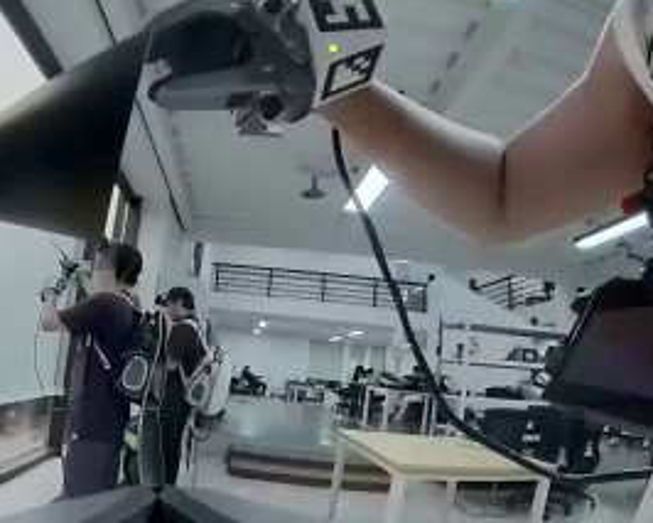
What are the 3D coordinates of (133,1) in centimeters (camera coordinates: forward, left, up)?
(153.9, 82.4, 137.3)

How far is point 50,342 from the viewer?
1.62 meters

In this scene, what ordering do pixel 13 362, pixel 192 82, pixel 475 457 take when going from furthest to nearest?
pixel 475 457 → pixel 13 362 → pixel 192 82

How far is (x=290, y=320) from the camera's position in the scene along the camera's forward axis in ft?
14.67

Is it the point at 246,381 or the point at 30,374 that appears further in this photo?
the point at 246,381

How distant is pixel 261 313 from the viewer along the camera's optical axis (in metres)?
4.26

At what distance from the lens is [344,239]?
14.491 ft

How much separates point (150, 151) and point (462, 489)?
4.43 meters

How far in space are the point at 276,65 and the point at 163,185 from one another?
10.269ft

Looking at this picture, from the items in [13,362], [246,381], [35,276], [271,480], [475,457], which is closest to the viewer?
[13,362]

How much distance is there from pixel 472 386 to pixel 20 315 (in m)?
4.30

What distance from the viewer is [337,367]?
14.979 feet

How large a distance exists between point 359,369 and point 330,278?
1138 mm

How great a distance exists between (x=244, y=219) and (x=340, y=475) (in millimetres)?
2777

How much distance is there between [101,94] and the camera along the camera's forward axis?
0.572 ft

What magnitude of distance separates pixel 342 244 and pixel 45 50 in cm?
348.4

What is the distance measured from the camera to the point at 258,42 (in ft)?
0.95

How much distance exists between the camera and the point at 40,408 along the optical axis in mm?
1523

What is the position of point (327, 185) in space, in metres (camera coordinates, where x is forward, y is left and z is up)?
(3.653, -0.027, 0.710)

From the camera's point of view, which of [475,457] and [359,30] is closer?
[359,30]

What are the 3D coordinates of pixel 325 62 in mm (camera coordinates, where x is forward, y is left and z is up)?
(291, -8, 154)

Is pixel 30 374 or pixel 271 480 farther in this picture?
pixel 271 480

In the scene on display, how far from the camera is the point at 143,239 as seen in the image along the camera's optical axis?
3118 millimetres
